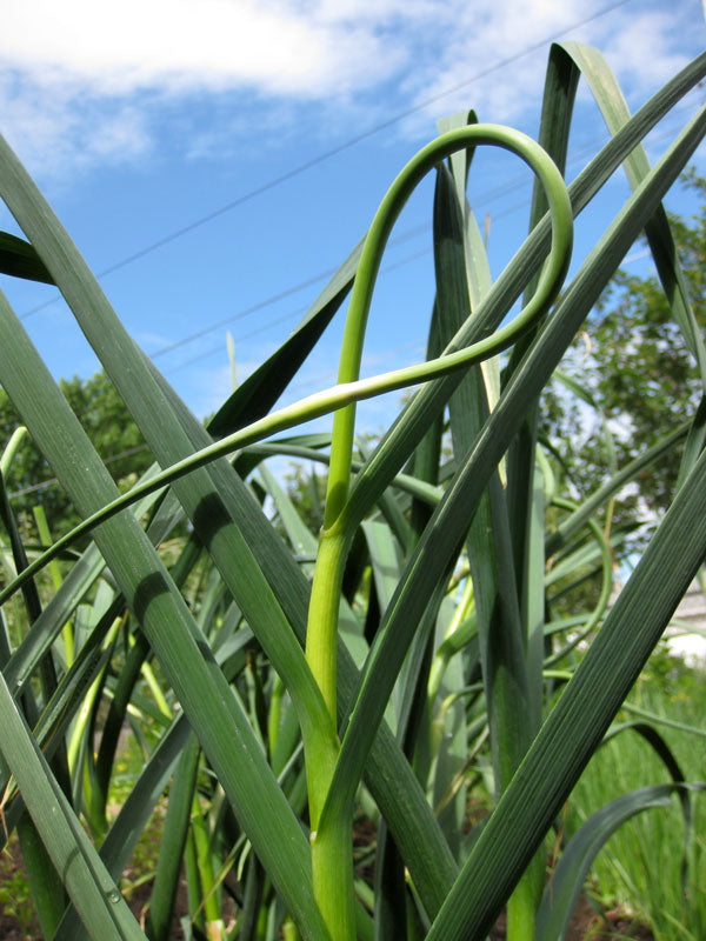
The distance from the camera to the green curled stem seen at (373,265) comes out to 48 centimeters.
Measured in 3D, the distance from the point at (463,407) to the point at (594,669) is 16 centimeters.
The point at (587,282) lies at roughly 48 centimeters from the camera.
The range from the camera to the point at (463,407) is 57 centimeters.
The point at (631,656) appears at a camera distance of 45 centimeters.
The point at (594,669) lies at roughly 45 centimeters from the camera.
The green curled stem seen at (373,265) and the point at (587,282) sit about 9 centimeters from each other.
